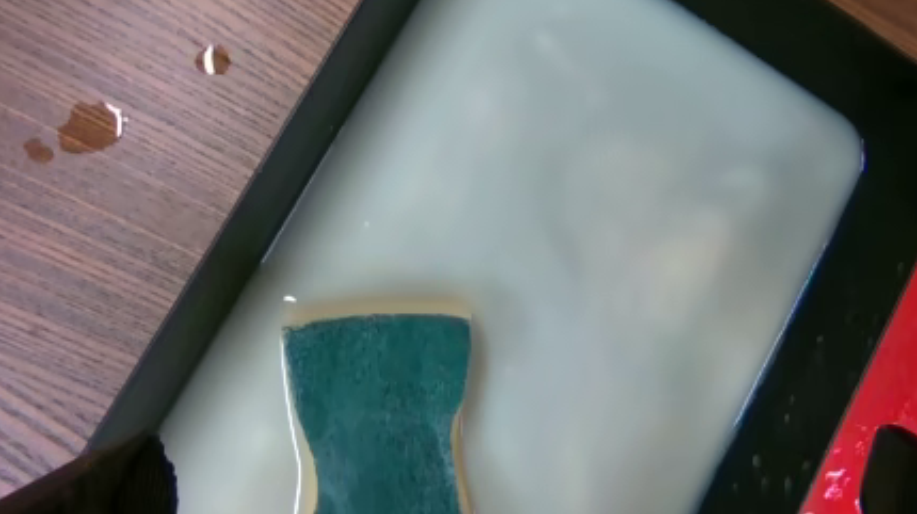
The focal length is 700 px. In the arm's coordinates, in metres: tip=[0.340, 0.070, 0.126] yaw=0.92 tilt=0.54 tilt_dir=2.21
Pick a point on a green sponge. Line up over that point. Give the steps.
Green sponge: at (378, 365)
Spot straight below the gripper: (452, 360)
Offset right in the picture ≈ -0.021 m
Offset up in the picture ≈ -0.001 m
Picture right, in the arm's axes = (cos(yaw), sin(yaw)) = (cos(0.92), sin(0.92)) = (0.606, 0.796)
Picture up, in the arm's axes = (-sin(yaw), cos(yaw)) = (-0.796, 0.606)
Move = offset right × picture right + offset up × picture up = -0.021 × (0.606, 0.796) + (-0.001) × (-0.796, 0.606) = (-0.012, -0.017) m
Target = tip + move = (0.340, 0.070) + (-0.012, -0.017) = (0.328, 0.053) m
Length of the move = √((-0.012)² + (-0.017)²) = 0.021 m
Lined up before moving (within 0.02 m)? 0.021 ≥ 0.02, so no
